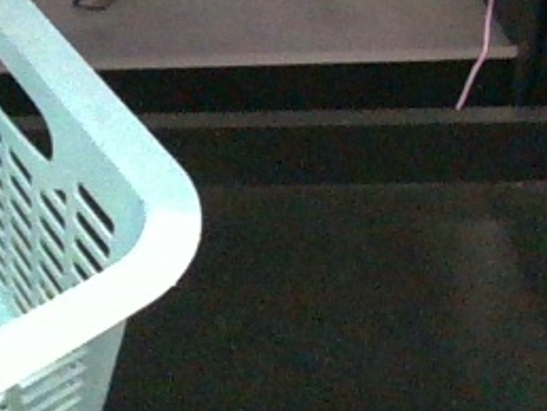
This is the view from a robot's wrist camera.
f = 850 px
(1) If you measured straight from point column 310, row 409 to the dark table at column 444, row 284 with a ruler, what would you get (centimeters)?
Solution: About 17.8 centimeters apart.
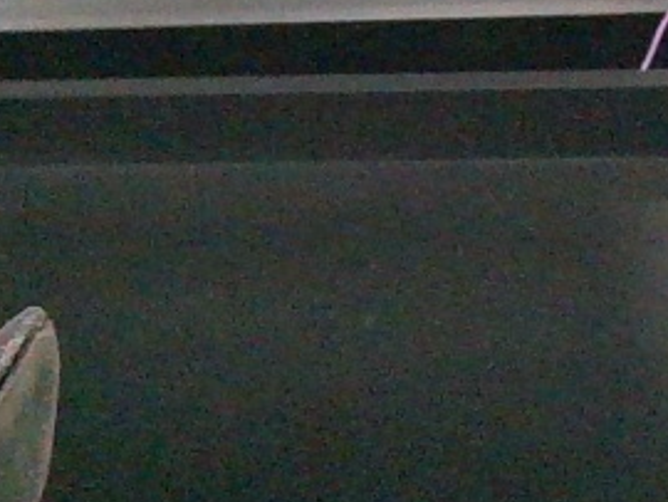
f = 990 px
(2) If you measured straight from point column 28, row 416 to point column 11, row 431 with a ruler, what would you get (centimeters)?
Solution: About 0.4 centimeters apart.
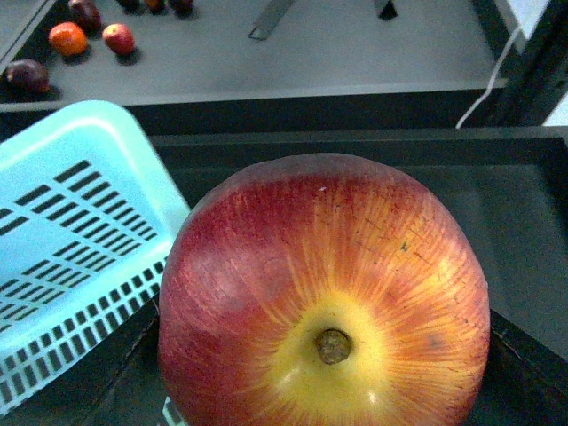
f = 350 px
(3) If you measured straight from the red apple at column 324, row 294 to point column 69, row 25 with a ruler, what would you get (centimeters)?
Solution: About 116.7 centimeters apart.
